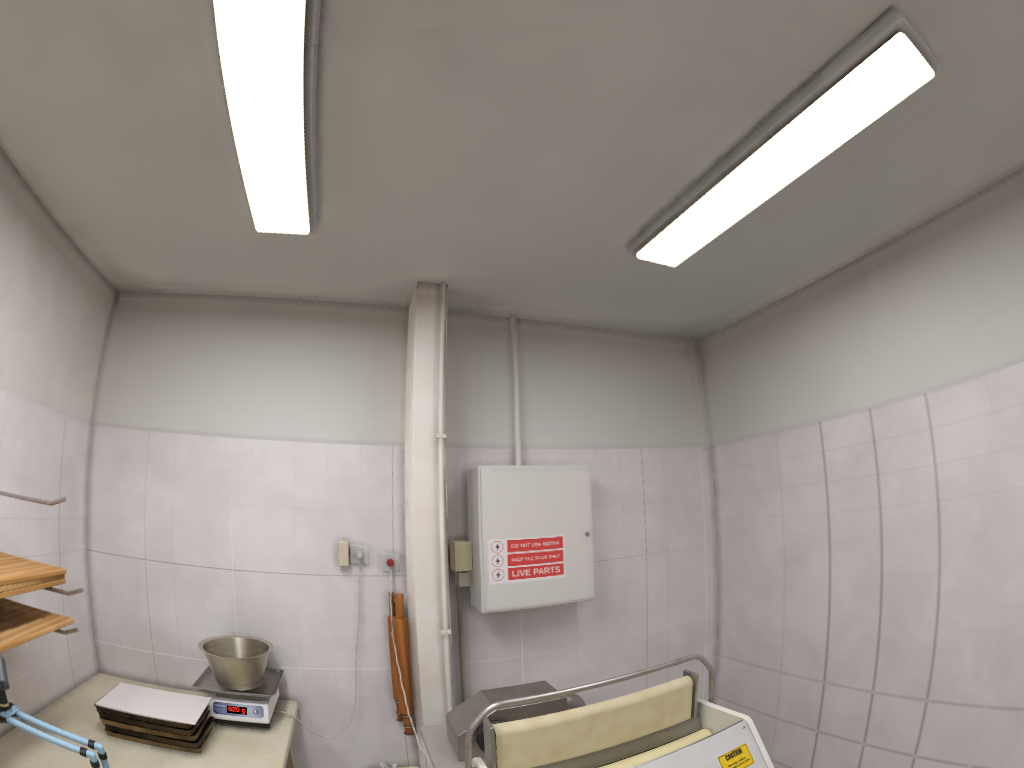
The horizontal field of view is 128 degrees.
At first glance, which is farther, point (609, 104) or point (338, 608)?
point (338, 608)

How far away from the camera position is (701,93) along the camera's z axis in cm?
95.5

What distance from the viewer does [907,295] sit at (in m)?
1.45

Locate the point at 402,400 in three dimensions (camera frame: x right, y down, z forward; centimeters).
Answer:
(-51.8, 7.8, 212.8)

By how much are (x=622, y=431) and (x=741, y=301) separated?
0.98 m

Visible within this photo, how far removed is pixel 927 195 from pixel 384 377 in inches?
99.68

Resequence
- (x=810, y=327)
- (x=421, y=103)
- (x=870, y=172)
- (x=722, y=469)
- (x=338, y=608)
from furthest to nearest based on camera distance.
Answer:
(x=722, y=469) → (x=810, y=327) → (x=338, y=608) → (x=870, y=172) → (x=421, y=103)

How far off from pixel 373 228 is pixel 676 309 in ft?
5.30

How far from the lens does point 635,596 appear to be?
7.398 feet

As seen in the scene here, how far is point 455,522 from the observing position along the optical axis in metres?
2.05

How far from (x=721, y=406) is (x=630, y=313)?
85.3 centimetres

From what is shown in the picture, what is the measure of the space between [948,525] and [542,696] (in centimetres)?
170.0

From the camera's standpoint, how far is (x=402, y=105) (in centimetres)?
100.8

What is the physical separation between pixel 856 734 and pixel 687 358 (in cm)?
243.7

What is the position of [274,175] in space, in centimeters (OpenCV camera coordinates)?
(-68.1, -59.8, 110.0)

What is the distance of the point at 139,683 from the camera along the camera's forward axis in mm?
1289

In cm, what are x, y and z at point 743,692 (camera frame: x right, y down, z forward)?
(137.3, 183.0, 204.5)

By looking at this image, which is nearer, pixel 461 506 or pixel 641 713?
pixel 641 713

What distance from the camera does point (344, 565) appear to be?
179.4 cm

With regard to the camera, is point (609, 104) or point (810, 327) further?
point (810, 327)

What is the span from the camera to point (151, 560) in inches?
59.62

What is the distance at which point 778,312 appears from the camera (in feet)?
7.22

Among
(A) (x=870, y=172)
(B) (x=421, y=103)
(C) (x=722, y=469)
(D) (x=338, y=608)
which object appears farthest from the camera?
(C) (x=722, y=469)
